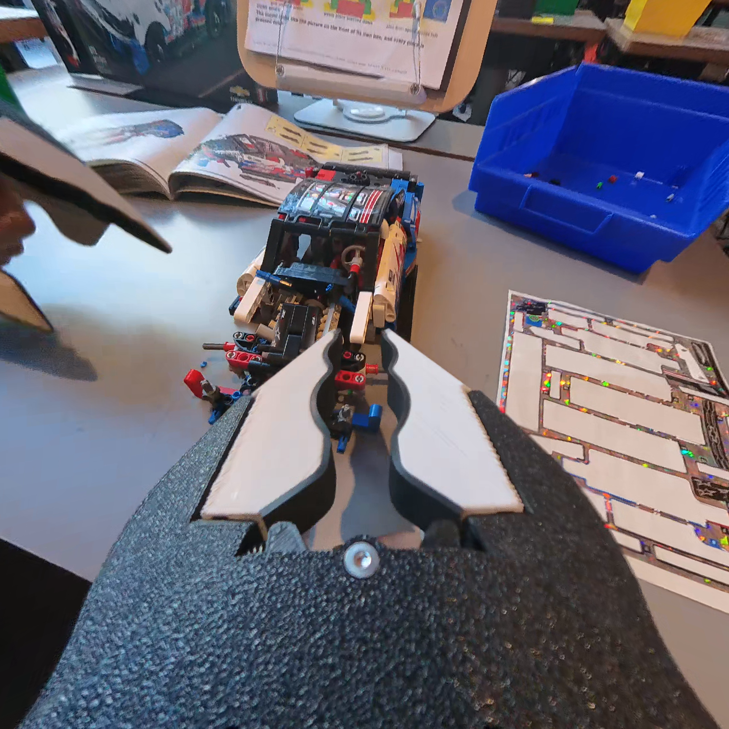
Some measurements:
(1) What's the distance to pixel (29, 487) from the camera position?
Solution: 163 mm
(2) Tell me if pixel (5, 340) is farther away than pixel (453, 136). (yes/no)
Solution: No
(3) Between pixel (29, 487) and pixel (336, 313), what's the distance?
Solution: 193 mm
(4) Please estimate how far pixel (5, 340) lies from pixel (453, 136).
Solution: 626 mm
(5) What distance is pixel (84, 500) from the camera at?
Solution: 161 mm
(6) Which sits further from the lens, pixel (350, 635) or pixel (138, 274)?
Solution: Pixel (138, 274)
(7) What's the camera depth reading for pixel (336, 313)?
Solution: 202 mm
